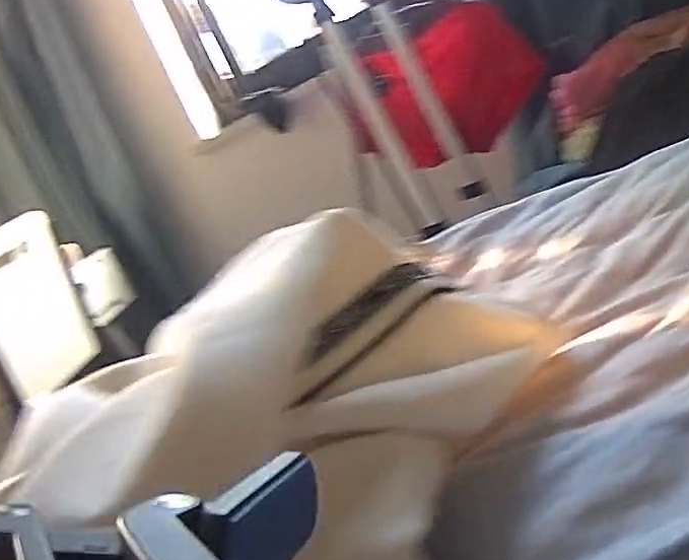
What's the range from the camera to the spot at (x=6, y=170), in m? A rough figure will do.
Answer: Somewhere near 2.0m.
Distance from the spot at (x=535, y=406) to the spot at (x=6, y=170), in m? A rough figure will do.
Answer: 2.0m or so.
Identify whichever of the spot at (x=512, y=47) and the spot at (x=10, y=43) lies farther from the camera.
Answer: The spot at (x=10, y=43) is further away.
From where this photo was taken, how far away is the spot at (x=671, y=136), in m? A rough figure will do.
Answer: Maybe 1.0m.
